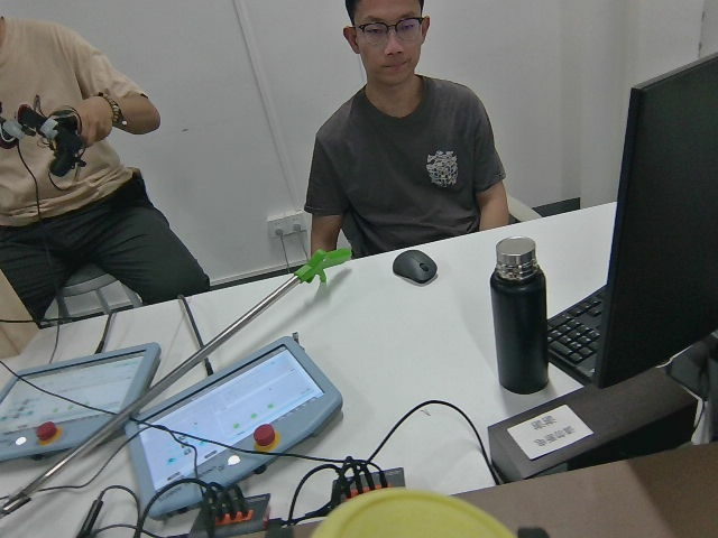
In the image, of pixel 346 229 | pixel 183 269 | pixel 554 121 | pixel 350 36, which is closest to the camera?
pixel 350 36

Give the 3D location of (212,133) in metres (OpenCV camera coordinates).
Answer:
(-0.621, -0.562, 2.181)

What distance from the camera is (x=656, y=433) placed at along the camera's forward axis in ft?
1.916

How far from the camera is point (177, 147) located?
219.4 centimetres

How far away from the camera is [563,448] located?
1.859 feet

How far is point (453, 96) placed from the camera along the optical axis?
1.305 metres

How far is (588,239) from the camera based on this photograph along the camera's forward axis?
40.37 inches

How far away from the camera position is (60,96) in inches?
53.57

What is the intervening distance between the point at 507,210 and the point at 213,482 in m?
1.036

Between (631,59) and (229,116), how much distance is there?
1.539 meters

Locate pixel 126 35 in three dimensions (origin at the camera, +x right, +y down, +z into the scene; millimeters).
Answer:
(-894, -887, 1976)

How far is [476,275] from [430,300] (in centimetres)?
11.3

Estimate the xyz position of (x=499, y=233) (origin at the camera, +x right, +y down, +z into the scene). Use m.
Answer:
(0.302, -0.073, 1.123)

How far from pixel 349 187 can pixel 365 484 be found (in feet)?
2.801

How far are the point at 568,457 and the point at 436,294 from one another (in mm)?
459

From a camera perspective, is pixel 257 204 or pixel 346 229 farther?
pixel 257 204

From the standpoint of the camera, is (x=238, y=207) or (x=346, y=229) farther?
(x=238, y=207)

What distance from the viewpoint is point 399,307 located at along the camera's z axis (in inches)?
38.11

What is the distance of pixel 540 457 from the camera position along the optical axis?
563 mm

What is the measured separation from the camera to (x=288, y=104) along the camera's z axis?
2.159 metres

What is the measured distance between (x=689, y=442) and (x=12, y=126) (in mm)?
1178

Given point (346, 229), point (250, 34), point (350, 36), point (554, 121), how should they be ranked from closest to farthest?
point (350, 36), point (346, 229), point (250, 34), point (554, 121)

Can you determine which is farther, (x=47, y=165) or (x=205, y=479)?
(x=47, y=165)
